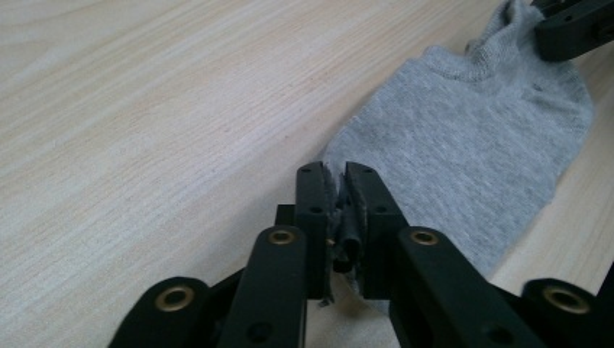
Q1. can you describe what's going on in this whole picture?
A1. a piece of soft grey fabric, maybe a sock, lies on a light wood-grain surface. black gripper fingers with brass-coloured fittings are at its near end, and another black gripper part is at the far end in the top right corner.

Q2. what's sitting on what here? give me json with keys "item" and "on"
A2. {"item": "grey fabric piece", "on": "pale wood-grain surface"}

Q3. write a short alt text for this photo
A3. black robot grippers at both ends of a grey piece of cloth on a pale wood-grain surface.

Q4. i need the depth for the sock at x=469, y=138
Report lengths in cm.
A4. 13.5 cm

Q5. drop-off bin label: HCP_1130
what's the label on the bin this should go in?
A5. the drop-off bin's label is HCP_1130.

